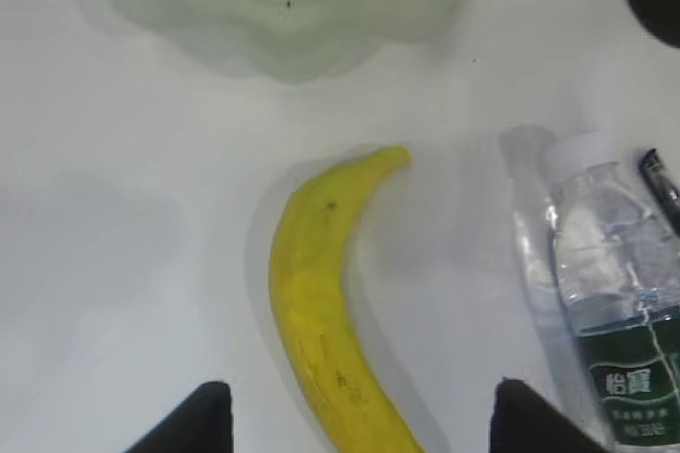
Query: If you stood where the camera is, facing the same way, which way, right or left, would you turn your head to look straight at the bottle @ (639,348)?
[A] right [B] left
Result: [A]
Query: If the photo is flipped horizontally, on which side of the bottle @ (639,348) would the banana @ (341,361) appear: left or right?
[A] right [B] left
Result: [A]
